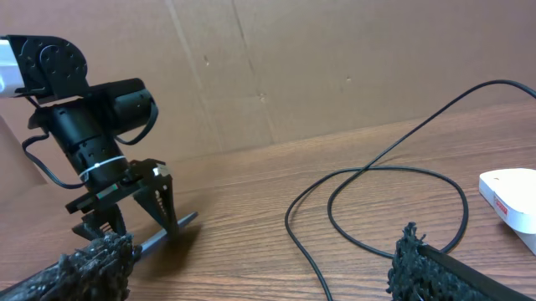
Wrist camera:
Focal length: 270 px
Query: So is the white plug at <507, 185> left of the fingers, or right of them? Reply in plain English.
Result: My answer: right.
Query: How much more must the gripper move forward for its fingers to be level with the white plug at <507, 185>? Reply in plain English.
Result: 18.2 centimeters or so.
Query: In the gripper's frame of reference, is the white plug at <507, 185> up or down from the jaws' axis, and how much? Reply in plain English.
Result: The gripper should go 8.7 centimeters down.
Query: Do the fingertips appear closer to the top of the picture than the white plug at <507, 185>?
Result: No.
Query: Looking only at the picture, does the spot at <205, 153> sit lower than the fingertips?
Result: No.
